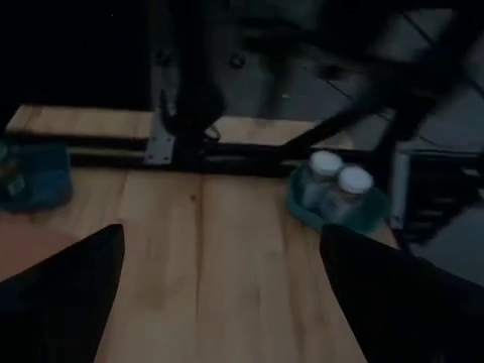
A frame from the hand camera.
Prompt: With an aperture of 91 mm, is the gripper too narrow for the white-lidded spice jar @ (345,195)? (yes/no)
Response: no

Prompt: Which 3D move takes the teal bin @ (362,221) to the white-lidded spice jar @ (345,195), stated as camera left/right, up/down and forward/back distances?
Response: left by 47 mm, up by 45 mm, back by 39 mm

